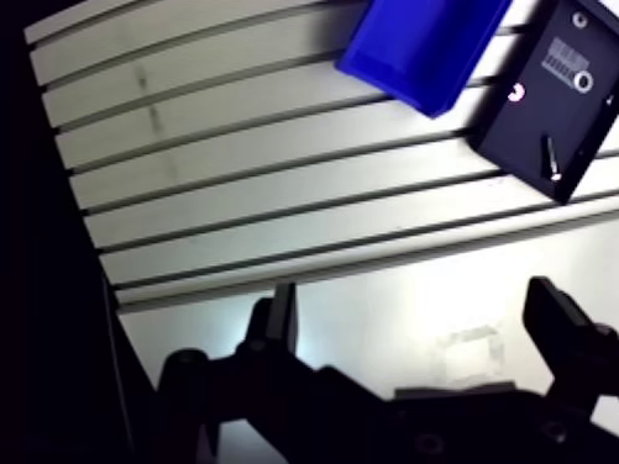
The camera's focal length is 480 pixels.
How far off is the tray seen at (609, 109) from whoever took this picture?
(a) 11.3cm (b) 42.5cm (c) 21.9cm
b
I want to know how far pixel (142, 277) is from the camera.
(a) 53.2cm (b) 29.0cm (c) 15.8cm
a
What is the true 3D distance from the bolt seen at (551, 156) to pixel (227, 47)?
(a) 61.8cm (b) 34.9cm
b
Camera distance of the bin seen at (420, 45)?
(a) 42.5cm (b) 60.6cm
a
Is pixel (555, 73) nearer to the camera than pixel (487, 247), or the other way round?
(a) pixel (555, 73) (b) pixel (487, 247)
a
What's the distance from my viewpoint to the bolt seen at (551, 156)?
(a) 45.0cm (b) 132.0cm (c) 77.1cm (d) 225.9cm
a
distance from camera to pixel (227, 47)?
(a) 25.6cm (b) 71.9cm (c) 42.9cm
c
